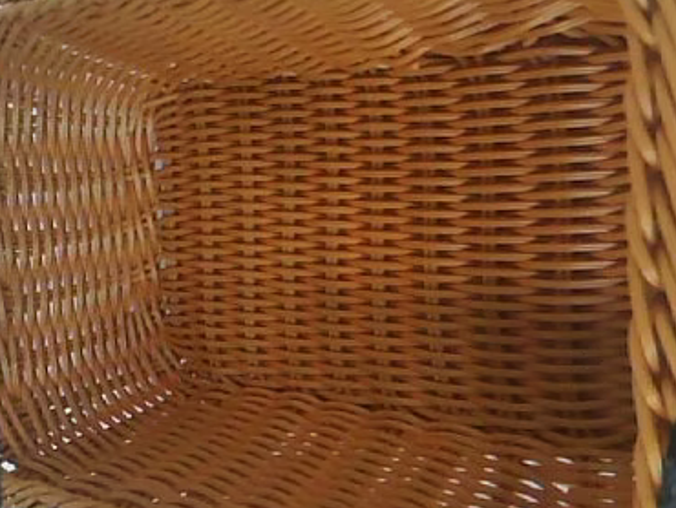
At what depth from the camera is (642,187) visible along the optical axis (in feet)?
0.578

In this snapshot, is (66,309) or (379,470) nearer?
(379,470)

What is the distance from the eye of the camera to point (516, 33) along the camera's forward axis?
272mm

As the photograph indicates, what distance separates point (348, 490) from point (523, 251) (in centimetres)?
9.1

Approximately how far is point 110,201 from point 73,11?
0.098m

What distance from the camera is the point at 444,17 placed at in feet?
0.892

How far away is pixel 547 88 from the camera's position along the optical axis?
275 millimetres

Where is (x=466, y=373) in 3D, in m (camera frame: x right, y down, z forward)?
(0.042, 0.039, 0.303)

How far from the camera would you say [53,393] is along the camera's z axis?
369 mm

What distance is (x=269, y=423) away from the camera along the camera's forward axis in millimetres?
340

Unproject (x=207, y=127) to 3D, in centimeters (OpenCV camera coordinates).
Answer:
(-5.2, -5.0, 36.9)

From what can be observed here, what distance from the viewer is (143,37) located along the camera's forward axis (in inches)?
12.83

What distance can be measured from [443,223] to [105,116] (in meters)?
0.157

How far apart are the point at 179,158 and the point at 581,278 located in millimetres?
177

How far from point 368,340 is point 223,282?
2.83 inches

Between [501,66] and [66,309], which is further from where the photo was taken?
[66,309]

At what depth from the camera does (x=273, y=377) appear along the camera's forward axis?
0.359m

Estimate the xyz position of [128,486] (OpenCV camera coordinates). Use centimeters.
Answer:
(-7.1, 7.9, 32.2)

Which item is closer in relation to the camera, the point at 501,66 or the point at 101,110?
the point at 501,66

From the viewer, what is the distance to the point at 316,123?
335 millimetres
